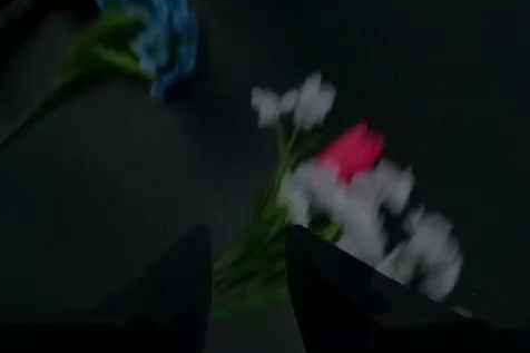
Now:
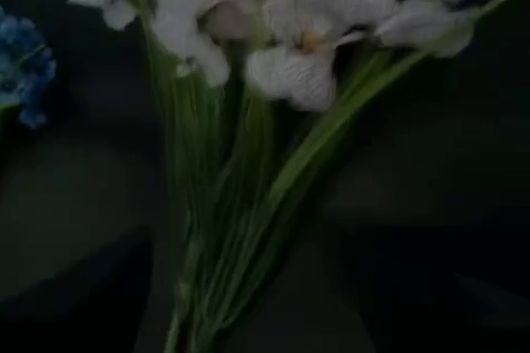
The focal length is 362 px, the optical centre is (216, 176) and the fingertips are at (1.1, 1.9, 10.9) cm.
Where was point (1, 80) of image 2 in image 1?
[151, 43]
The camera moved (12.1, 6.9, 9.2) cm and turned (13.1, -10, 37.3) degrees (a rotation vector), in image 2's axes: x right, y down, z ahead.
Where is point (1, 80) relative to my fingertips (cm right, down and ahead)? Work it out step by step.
In image 1: (151, 43)
Lens distortion: small
With the camera's turn undone = (151, 43) rotated by (-13.1, 10, -37.3) degrees = (175, 170)
Disparity in x = 175 - 1 = 174 px
Pixels from centre = 175 - 216 = -41 px
Depth = (focal length * move right - pixels from centre * move ahead) / disparity = (362 * 12.1 - (-41) * 9.2) / 174 = (4380.2 - (-377.2)) / 174 = 4757.4 / 174 = 27.3 cm
Right of the camera ≈ -16.4 cm
Down from the camera ≈ -7.3 cm
Offset = (right, down, depth) - fingertips = (-16.4, -7.3, 27.3) - (1.1, 1.9, 10.9) = (-17.5, -9.2, 16.4) cm
Between the fingers? no
